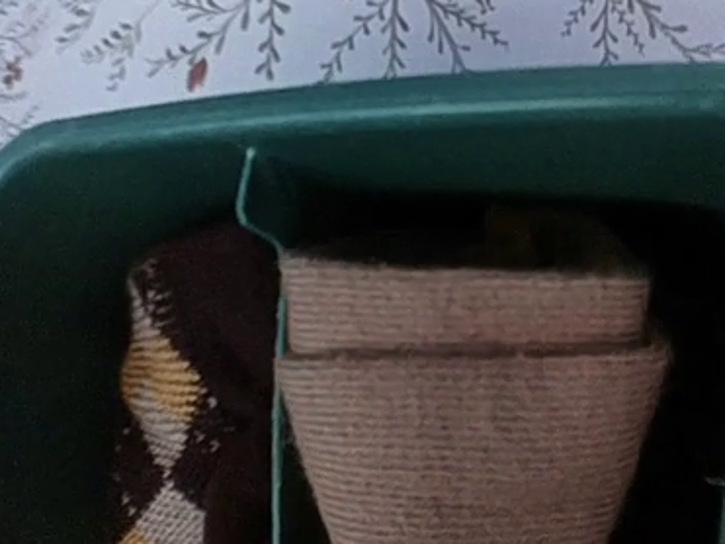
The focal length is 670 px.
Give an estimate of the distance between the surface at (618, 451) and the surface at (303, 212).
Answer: roughly 5.2 cm
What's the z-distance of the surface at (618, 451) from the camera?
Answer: roughly 7.1 cm
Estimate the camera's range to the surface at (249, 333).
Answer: roughly 10.6 cm
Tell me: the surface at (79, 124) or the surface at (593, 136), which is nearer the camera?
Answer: the surface at (593, 136)
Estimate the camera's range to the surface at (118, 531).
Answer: roughly 11.9 cm
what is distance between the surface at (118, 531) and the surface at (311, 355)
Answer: roughly 7.1 cm
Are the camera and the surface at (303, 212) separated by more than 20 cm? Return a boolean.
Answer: false
